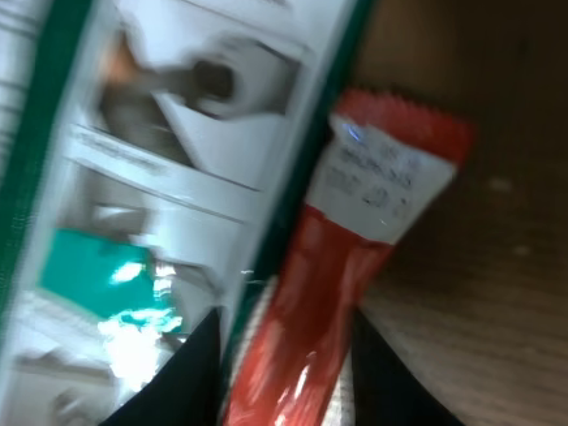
* **the packet located at (394,156) left or right of hand:** Right
* **the packet located at (394,156) along-axis distance ahead of gripper:** 2.4 centimetres
* **the packet located at (394,156) up/down offset (gripper frame):** Up 3.6 centimetres
